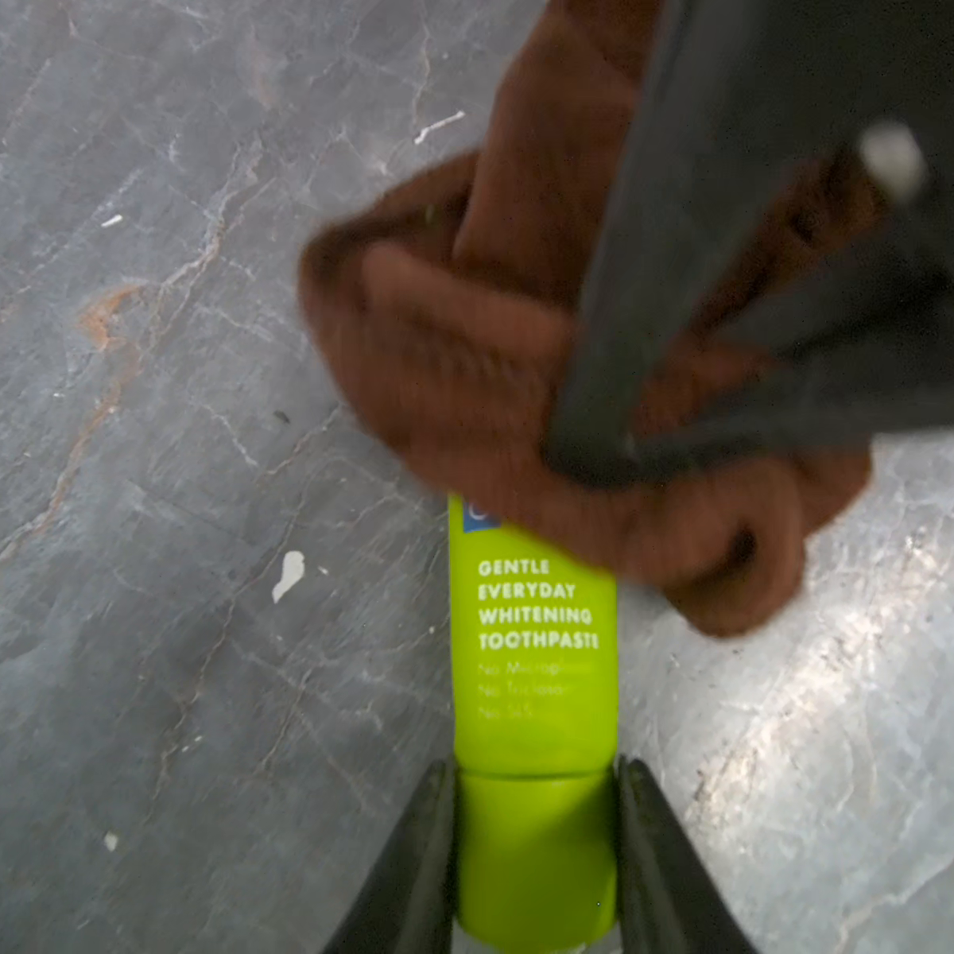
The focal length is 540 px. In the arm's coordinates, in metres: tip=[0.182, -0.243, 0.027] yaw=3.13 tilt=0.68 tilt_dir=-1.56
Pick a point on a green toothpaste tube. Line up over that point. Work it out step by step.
Green toothpaste tube: pixel (533, 653)
Where the gripper would land: (534, 783)
Gap right in the picture ≈ 0.001 m
Gap up in the picture ≈ 0.022 m
Picture right, in the arm's axes = (cos(yaw), sin(yaw)) = (cos(3.13), sin(3.13)) = (-1.000, 0.012)
Picture up, in the arm's axes = (-sin(yaw), cos(yaw)) = (-0.012, -1.000)
Move = gap right * picture right + gap up * picture up = 0.001 * (-1.000, 0.012) + 0.022 * (-0.012, -1.000) = (-0.001, -0.022) m
Goal = tip + move = (0.182, -0.243) + (-0.001, -0.022) = (0.181, -0.265) m
Distance to move = sqrt((-0.001)^2 + (-0.022)^2) = 0.022 m
Lined up before the move (within 0.02 m)? 0.022 >= 0.02, so no
